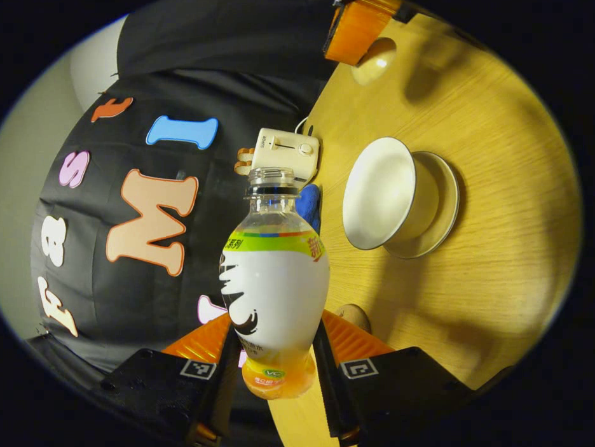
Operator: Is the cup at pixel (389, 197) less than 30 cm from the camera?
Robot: yes
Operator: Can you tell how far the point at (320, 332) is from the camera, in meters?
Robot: Roughly 0.101 m from the viewpoint.
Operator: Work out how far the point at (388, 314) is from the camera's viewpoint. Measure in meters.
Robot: I'd say 0.181 m.
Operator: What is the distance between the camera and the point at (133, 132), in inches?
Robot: Somewhere near 23.2 in.
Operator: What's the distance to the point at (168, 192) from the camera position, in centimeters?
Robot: Close to 61.6 cm.
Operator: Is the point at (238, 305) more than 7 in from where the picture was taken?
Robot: no
